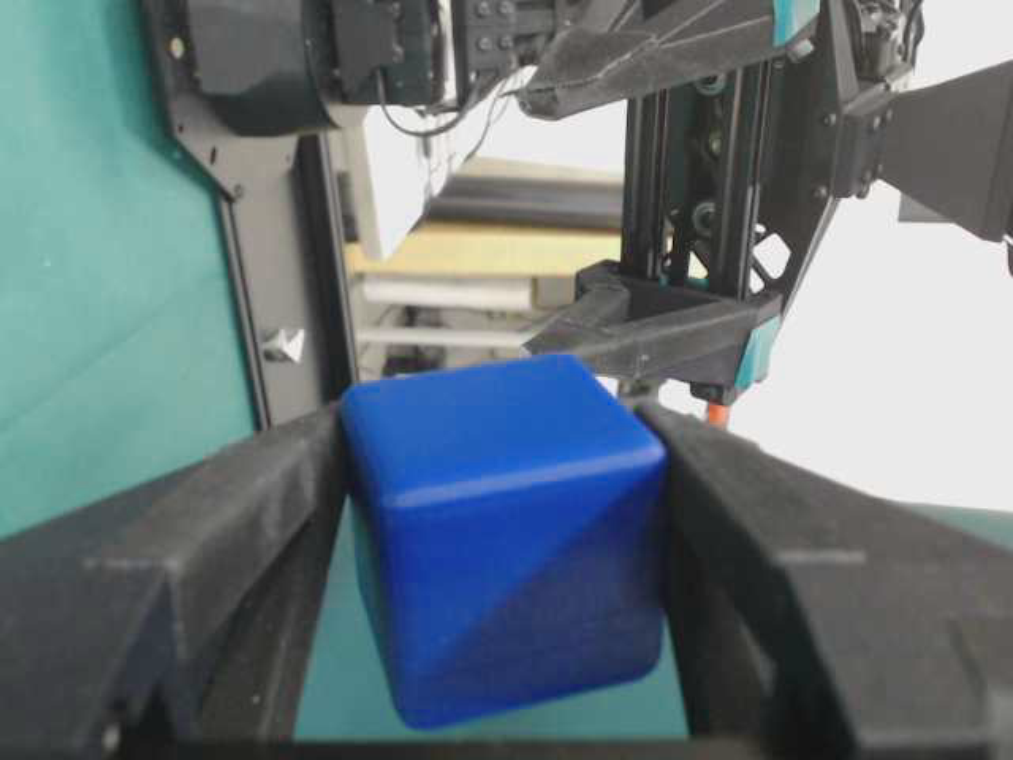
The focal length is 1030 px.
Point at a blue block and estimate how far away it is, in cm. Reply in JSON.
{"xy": [508, 515], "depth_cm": 12.6}
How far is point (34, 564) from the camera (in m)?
0.090
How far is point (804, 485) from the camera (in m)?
0.113
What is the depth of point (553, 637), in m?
0.136
